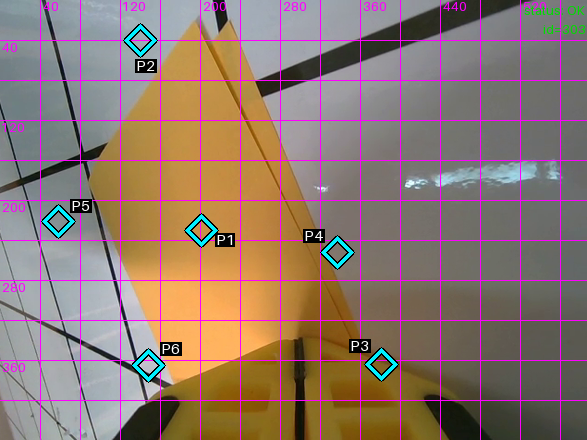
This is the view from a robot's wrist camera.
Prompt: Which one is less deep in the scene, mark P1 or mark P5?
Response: mark P1

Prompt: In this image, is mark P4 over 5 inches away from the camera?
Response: No

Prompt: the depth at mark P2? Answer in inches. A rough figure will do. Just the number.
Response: 4

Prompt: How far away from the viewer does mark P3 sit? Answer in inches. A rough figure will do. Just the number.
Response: 3

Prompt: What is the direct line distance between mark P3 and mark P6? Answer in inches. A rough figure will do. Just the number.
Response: 5

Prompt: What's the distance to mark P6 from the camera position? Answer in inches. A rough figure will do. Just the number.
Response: 6

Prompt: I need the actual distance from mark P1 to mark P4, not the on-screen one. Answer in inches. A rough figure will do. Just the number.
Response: 2

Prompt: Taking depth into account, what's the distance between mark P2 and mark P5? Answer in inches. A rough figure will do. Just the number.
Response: 5

